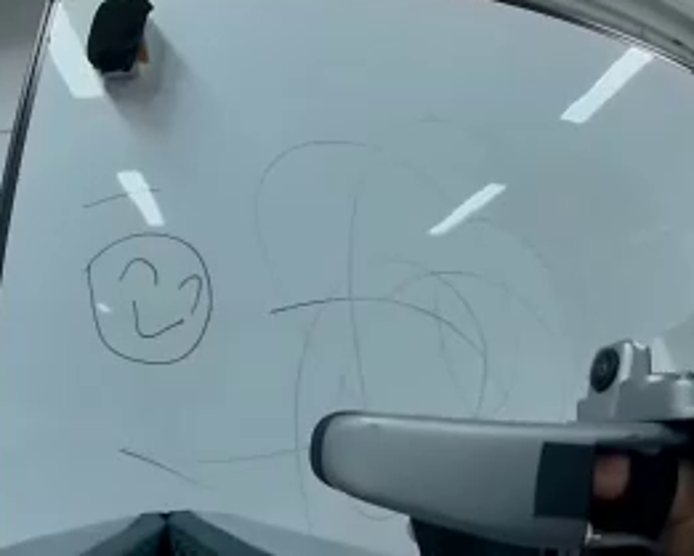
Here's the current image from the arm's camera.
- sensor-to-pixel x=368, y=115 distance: 46.1 cm
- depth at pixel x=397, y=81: 48.7 cm
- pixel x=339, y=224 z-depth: 41.5 cm
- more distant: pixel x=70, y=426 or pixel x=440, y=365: pixel x=440, y=365
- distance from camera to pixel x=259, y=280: 37.8 cm
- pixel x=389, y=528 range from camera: 35.6 cm
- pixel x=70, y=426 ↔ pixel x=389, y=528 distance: 31.9 cm
